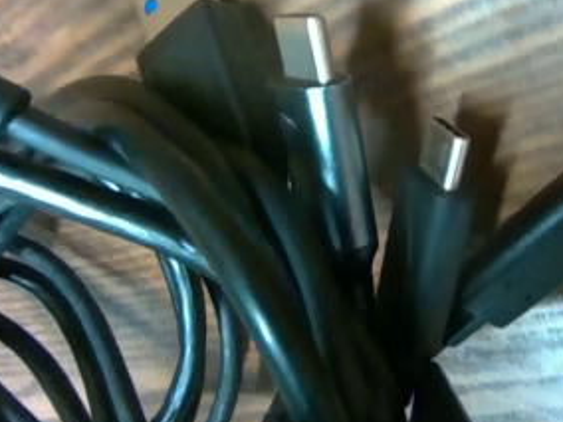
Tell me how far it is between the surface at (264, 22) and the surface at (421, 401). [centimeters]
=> 5.7
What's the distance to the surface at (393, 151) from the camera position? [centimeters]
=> 9.5
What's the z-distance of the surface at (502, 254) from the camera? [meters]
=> 0.084
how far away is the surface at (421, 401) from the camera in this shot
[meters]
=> 0.079
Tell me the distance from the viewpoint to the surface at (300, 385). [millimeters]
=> 73
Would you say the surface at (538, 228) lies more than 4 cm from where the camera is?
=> Yes
